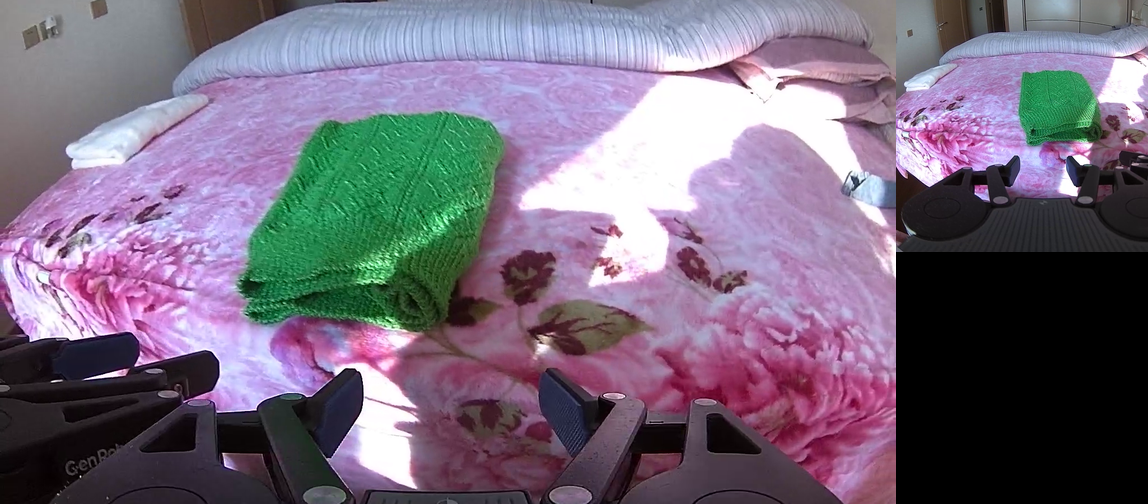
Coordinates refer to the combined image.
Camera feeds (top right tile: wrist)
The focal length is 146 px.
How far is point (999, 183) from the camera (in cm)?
7.4
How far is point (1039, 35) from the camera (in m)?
0.874
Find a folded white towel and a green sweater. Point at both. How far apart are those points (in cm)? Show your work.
Folded white towel: at (929, 79), depth ≈ 52.4 cm
Green sweater: at (1057, 104), depth ≈ 31.8 cm
Gap across the image ≈ 61.3 cm
Depth gap = 52.4 - 31.8 = 20.6 cm
Straight-line distance = √(gap across the image² + depth gap²) = √(61.3² + 20.6²) = 64.7 cm
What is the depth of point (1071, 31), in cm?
166.7
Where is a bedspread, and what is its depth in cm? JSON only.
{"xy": [972, 108], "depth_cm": 37.7}
